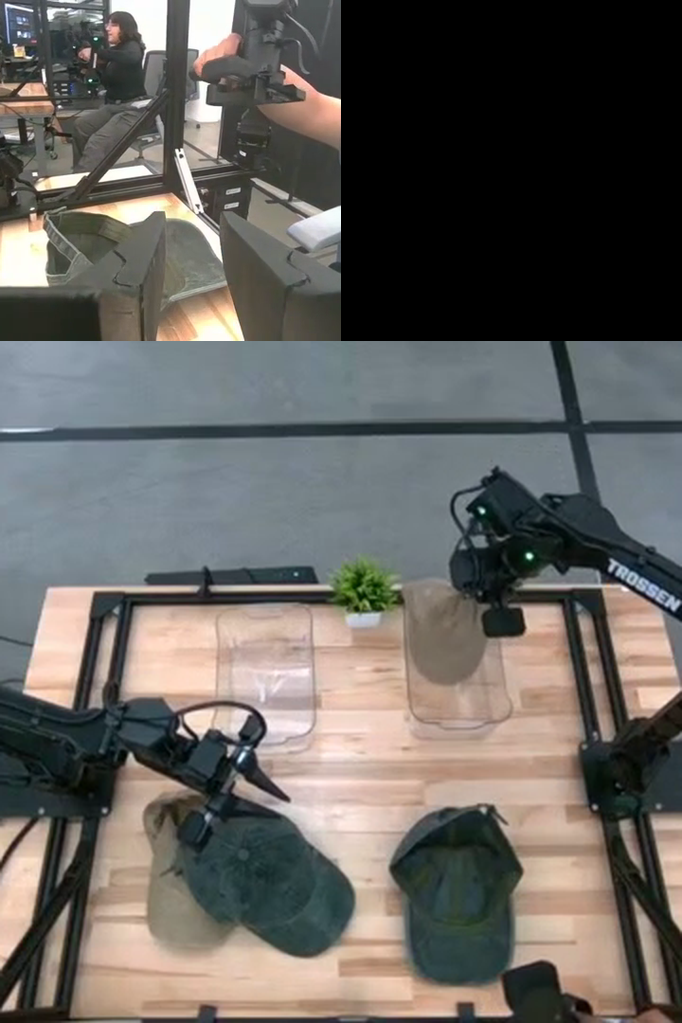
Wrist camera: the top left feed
Estimate how far from the lens point 72,79 is.
(a) 446.7 cm (b) 255.0 cm
=> (b) 255.0 cm
Point 72,79 from point 199,191, distance?
(a) 139.0 cm (b) 214.2 cm
=> (b) 214.2 cm
the depth at point 199,191?
(a) 44.0 cm (b) 138.0 cm (c) 77.9 cm (d) 244.5 cm
=> (c) 77.9 cm
distance point 212,213 and point 188,32
(a) 44.3 cm (b) 94.7 cm
=> (a) 44.3 cm
What's the range from the camera to point 212,213?
(a) 81.2 cm (b) 155.6 cm
=> (a) 81.2 cm
Tell me the distance between point 9,238 and point 277,154.
(a) 250.8 cm (b) 439.5 cm
=> (a) 250.8 cm
From where the camera stands, is point 125,110 or point 188,32 closer?
(a) point 125,110 (b) point 188,32
=> (b) point 188,32
